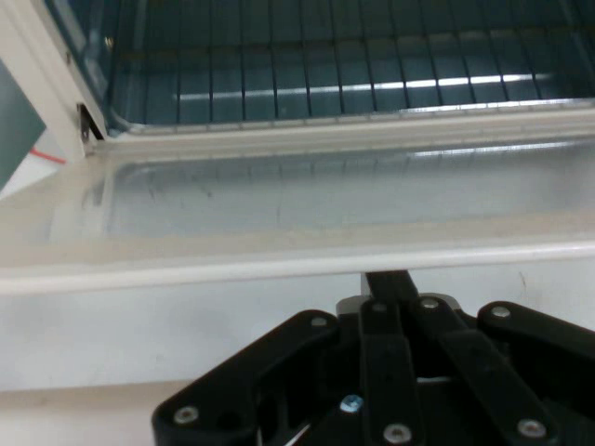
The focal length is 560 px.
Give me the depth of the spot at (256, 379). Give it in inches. 4.7
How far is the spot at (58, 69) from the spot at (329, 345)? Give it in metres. 0.266
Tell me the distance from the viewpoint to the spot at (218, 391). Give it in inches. 4.5
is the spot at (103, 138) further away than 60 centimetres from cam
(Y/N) N.
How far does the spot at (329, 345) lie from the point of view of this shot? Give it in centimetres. 13.7
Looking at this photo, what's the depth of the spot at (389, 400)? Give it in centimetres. 10.3
